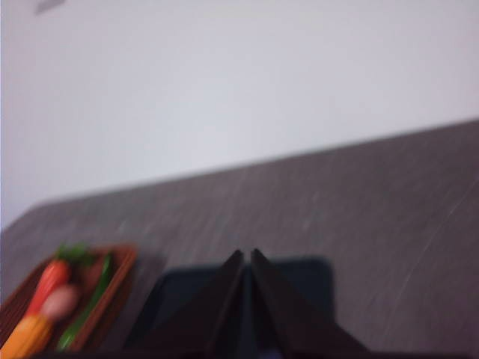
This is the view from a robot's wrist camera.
Teleop check: in the wrist view, should I jog up or down to line up with the brown wicker basket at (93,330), and how far?
Options: up by 26.5 centimeters | down by 26.5 centimeters

down by 26.5 centimeters

Should you shift left or right to be lined up with the green pepper at (69,336)?
Options: left | right

left

The gripper needs to line up with the brown wicker basket; what side-to-side move does that take?
Options: left by 19.3 centimeters | right by 19.3 centimeters

left by 19.3 centimeters

how much up/down does the arm need to go, in the gripper's frame, to face the green pepper at (69,336) straight on
Options: down by 26.8 centimeters | up by 26.8 centimeters

down by 26.8 centimeters

